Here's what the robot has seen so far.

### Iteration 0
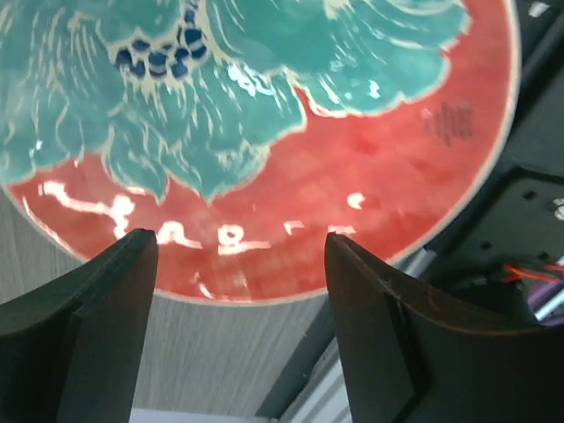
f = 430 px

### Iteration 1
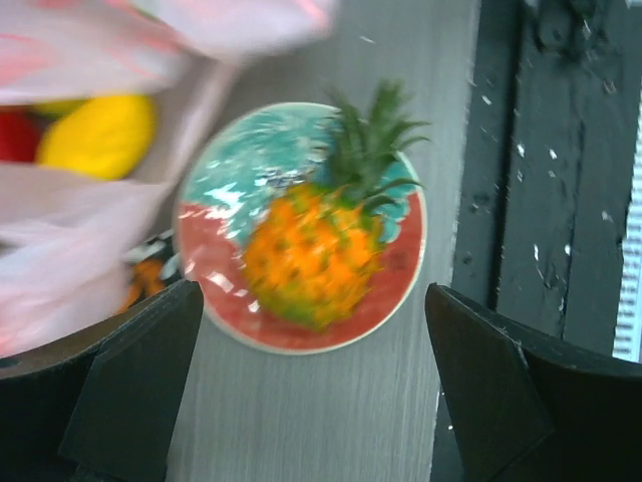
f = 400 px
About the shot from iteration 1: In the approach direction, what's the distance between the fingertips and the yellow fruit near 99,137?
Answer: 20.7 cm.

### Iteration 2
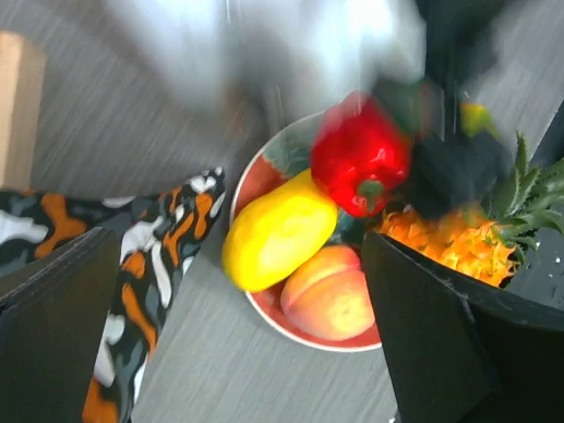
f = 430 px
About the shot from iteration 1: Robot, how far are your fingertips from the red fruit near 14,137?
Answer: 34.2 cm.
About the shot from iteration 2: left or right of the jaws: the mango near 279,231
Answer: Right.
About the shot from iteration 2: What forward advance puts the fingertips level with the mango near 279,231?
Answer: 10.2 cm.
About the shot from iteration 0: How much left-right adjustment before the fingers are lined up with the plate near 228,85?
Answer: Left: 0.5 cm.
